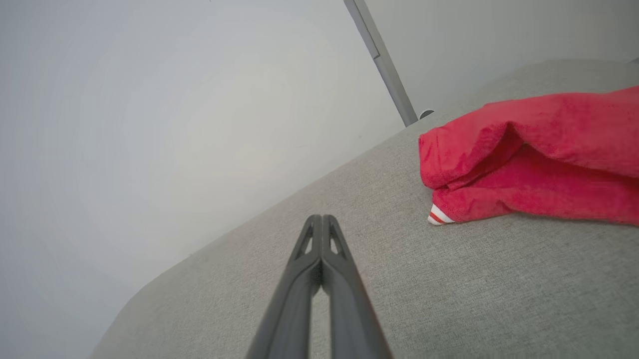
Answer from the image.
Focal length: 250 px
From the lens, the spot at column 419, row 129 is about 36.1 cm away.
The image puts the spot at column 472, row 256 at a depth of 18.3 cm.
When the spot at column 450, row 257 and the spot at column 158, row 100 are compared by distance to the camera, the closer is the spot at column 450, row 257.
